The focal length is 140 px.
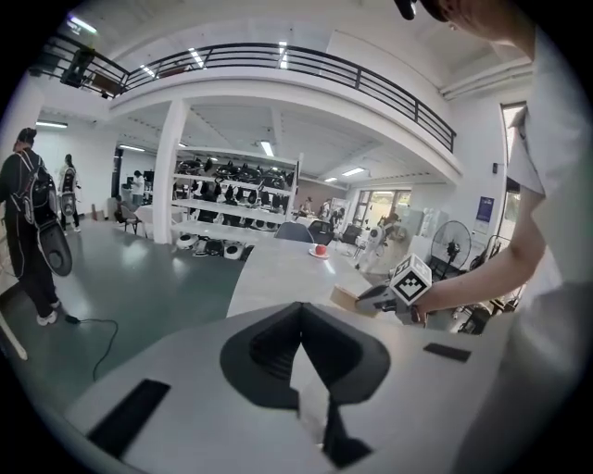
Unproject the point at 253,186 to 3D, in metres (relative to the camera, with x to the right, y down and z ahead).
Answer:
(-0.605, -0.662, 1.779)

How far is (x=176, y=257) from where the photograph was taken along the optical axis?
1659mm

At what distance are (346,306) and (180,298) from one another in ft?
5.047

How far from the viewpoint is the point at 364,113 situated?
151.6 centimetres

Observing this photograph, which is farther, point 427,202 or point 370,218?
point 370,218

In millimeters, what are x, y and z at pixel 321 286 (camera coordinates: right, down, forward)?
(105, 238, 630)

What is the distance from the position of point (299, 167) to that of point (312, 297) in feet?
5.575

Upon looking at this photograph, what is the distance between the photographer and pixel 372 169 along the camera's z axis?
3656mm

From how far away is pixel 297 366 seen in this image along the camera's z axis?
0.268 m

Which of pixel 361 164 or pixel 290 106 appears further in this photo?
pixel 361 164

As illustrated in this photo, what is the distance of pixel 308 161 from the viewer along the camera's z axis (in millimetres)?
4438

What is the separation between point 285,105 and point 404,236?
11.475ft

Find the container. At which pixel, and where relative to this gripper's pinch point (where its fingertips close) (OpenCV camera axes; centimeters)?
(347, 299), offset (13.8, 13.6, 27.2)

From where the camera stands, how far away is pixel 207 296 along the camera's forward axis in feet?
4.007

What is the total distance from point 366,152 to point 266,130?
2.315 metres

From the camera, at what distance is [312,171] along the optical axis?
5274mm

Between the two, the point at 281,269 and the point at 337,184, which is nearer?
the point at 281,269

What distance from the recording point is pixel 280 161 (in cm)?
176.9
